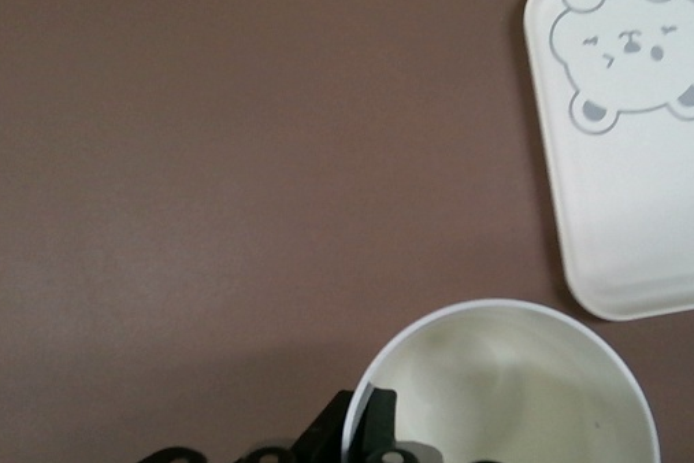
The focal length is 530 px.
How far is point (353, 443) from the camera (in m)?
0.138
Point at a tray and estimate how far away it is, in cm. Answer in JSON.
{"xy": [678, 62], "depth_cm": 33.8}
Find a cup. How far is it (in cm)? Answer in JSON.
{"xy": [498, 380], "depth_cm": 20.3}
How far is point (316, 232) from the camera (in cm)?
33.4
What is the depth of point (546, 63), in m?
0.336
